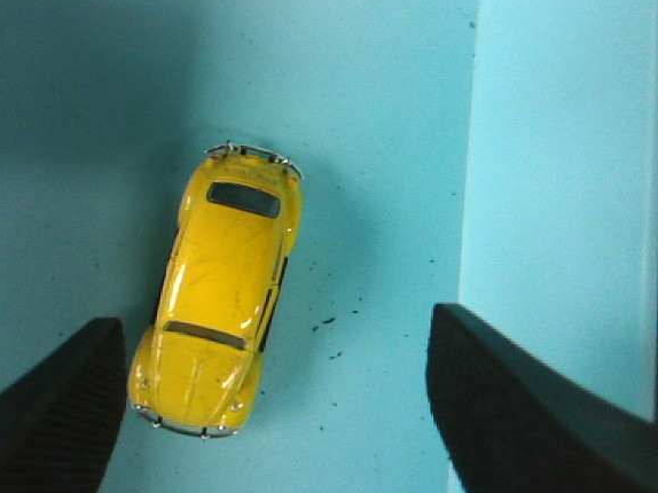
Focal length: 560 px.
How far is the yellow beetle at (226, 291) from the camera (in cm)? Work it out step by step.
True span ≈ 3.9 cm
Endpoints: (165, 276), (275, 304)
Span in pixels = sqrt((275 - 165)^2 + (304 - 276)^2) = 114 px
Depth = focal length * true span / span in pixels = 560 * 3.9 / 114 = 19.2 cm
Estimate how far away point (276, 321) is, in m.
0.238
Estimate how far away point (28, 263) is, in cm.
22.9
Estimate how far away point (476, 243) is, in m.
0.234
